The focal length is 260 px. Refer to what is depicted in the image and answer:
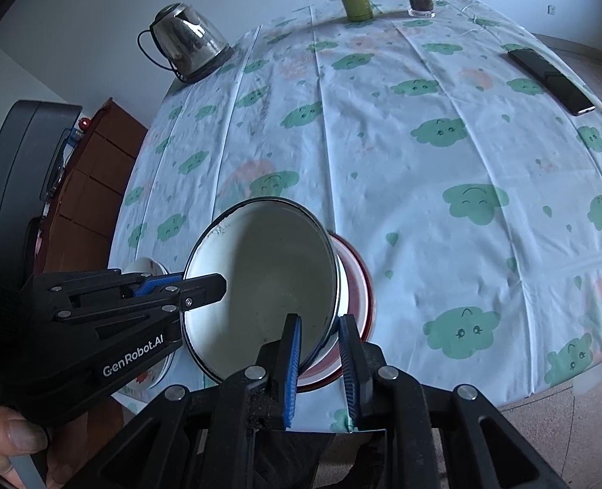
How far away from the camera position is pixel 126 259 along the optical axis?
0.41 m

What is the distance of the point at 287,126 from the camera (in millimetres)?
348

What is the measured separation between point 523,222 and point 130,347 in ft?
0.98

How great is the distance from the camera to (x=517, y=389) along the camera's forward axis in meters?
0.14

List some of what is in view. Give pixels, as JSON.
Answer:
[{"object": "kettle", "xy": [189, 42]}, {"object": "phone", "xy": [551, 81]}]

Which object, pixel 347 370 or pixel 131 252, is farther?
pixel 131 252

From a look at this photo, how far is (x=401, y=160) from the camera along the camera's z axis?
0.852 ft

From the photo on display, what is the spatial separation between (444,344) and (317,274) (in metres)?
0.13

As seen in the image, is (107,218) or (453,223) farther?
(107,218)

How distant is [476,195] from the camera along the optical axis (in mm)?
213

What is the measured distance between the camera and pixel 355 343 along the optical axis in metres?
0.09

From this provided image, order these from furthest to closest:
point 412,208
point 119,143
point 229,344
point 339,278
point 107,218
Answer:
point 119,143, point 107,218, point 412,208, point 229,344, point 339,278

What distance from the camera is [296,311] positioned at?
0.533 ft

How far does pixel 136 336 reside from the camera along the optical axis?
0.08m

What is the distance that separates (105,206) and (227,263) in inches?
86.78

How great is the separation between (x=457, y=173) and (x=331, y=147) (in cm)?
15.0

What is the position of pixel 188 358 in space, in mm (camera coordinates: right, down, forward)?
(-140, 137, 281)

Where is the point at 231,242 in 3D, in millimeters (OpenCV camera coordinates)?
(-46, -2, 171)
